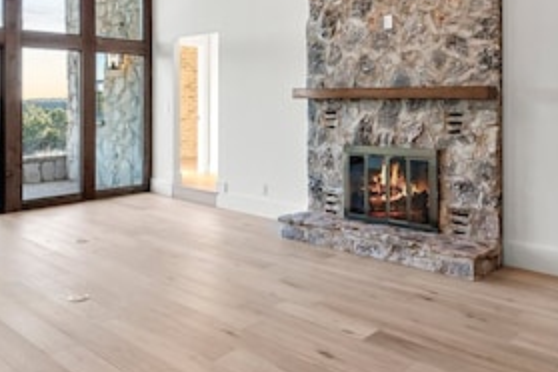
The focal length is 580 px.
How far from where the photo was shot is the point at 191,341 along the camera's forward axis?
3377mm

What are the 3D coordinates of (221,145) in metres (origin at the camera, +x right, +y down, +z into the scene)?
(-0.74, -0.53, 7.14)

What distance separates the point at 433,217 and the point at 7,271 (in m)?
3.53

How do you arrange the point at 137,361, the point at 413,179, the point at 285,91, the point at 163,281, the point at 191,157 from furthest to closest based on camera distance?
the point at 191,157, the point at 285,91, the point at 413,179, the point at 163,281, the point at 137,361

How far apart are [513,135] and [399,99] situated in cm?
102

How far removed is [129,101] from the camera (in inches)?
310

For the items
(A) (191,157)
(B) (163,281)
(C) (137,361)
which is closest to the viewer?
(C) (137,361)

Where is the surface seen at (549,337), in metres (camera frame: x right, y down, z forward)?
(1.52, 0.83, 3.52)

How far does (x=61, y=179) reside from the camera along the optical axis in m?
7.36

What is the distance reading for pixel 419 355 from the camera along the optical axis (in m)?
3.26

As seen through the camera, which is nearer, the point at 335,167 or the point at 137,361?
the point at 137,361

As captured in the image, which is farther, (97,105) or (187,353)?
(97,105)

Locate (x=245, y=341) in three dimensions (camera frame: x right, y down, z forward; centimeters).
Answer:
(-20, 85, 339)

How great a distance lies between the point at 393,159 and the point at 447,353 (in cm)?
237

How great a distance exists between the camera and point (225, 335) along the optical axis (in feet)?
11.4

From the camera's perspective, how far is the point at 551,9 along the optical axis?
4.34 metres

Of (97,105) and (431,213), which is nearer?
(431,213)

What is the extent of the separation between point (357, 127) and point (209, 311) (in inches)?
101

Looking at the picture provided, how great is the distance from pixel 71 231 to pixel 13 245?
2.15 ft

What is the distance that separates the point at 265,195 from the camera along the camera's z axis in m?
6.68

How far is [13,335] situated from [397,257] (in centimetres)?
293

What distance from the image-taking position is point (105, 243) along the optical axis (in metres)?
5.46

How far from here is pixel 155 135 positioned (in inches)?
318
